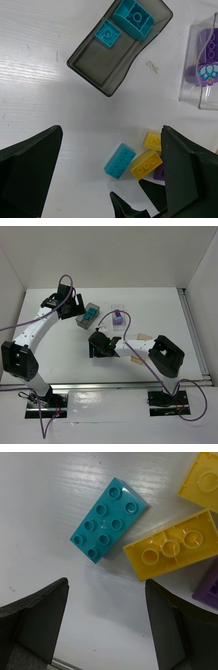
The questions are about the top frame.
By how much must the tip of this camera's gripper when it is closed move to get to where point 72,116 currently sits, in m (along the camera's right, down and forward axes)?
(-0.062, -0.005, 0.174)

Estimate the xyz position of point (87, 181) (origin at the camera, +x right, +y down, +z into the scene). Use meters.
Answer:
(-0.043, 0.146, 0.355)

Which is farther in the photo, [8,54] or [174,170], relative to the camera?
[8,54]

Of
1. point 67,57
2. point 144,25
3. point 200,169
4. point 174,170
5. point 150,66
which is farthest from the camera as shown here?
point 150,66

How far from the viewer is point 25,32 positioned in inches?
11.05

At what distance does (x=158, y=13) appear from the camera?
0.278 meters

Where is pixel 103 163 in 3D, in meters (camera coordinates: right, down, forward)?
(-0.011, 0.108, 0.355)

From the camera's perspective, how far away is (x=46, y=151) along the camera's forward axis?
11.9cm

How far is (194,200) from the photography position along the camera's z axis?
0.078 metres

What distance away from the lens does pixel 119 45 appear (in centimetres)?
31.8

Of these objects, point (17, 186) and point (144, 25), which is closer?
point (17, 186)

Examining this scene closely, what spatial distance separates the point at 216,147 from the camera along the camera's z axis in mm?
415

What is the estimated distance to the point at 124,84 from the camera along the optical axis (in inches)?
13.14

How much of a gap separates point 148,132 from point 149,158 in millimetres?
52

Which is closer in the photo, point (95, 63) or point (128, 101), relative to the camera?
point (95, 63)

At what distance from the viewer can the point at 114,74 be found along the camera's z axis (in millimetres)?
322

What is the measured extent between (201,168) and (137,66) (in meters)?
0.281

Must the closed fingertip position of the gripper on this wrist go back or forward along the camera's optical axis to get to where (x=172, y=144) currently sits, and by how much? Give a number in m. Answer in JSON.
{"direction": "back", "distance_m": 0.039}

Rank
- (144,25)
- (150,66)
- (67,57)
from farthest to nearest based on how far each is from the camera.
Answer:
(150,66)
(67,57)
(144,25)

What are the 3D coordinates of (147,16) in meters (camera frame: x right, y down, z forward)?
(0.060, -0.144, 0.276)

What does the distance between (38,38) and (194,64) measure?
295 millimetres

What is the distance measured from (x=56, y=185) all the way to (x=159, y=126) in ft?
0.772

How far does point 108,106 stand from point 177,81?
14.9 centimetres

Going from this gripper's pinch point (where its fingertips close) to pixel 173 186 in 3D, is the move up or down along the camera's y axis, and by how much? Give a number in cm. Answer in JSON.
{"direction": "down", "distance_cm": 3.0}

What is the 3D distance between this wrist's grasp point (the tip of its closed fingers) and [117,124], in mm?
198

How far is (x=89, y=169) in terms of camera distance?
35.1 cm

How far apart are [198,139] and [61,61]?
33.3 cm
